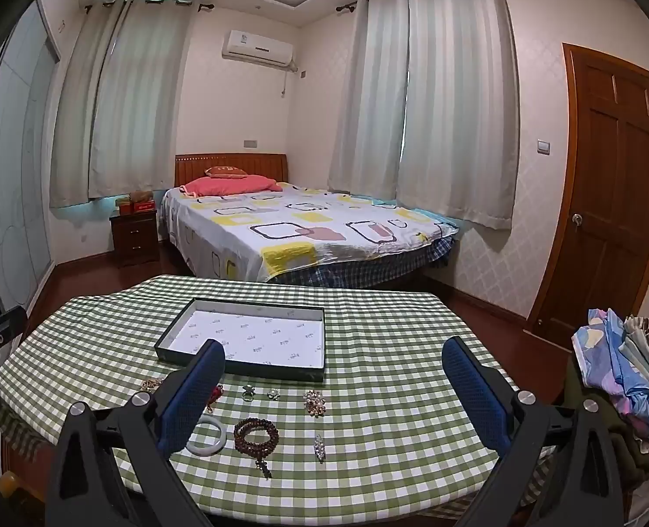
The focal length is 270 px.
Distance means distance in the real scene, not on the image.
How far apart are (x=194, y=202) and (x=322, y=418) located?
1829 mm

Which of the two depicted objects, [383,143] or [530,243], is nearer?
[530,243]

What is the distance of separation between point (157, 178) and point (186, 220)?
41.05 inches

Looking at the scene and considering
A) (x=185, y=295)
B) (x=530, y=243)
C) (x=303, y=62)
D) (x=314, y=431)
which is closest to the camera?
(x=314, y=431)

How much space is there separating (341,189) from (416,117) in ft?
3.204

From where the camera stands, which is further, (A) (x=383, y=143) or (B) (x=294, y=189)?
(B) (x=294, y=189)

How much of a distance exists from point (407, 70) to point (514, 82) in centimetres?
88.2

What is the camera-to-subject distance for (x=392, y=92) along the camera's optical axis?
1780 millimetres

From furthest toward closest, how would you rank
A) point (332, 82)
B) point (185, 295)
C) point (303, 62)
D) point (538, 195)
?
point (303, 62)
point (332, 82)
point (538, 195)
point (185, 295)

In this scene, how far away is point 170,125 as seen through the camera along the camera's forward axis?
2.004m

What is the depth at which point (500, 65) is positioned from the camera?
3.544 feet

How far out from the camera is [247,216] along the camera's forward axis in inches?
52.51

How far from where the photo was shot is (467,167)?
1.529 m

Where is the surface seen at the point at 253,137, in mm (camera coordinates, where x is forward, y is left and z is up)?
(2781, 832, 1456)

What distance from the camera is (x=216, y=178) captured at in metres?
2.281

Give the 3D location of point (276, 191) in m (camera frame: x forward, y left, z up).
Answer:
(2.541, 0.475, 0.711)

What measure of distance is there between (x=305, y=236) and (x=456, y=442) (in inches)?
35.05

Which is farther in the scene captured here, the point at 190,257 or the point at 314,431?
the point at 190,257

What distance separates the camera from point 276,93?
2741 millimetres

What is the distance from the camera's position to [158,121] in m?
1.919

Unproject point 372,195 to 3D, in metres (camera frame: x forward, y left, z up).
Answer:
(2.141, -0.395, 0.562)

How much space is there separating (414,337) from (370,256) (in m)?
0.639

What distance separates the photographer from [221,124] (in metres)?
2.477
